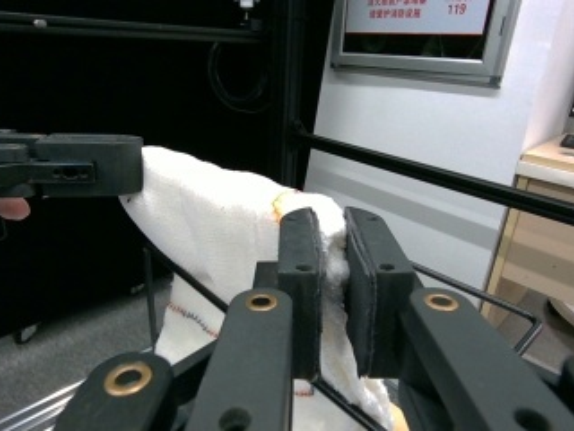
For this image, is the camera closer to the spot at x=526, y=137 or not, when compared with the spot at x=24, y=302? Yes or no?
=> Yes
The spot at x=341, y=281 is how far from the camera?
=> About 0.3 ft.
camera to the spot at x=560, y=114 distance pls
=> 4.2 ft from the camera.
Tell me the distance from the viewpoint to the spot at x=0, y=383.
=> About 4.0 ft from the camera.
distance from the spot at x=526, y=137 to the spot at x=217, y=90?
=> Somewhere around 3.2 ft.
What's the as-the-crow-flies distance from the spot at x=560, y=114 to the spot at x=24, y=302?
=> About 6.2 ft, straight-line.
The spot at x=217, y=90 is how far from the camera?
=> I'd estimate 4.3 ft.
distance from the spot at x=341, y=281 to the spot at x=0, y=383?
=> approx 5.0 ft
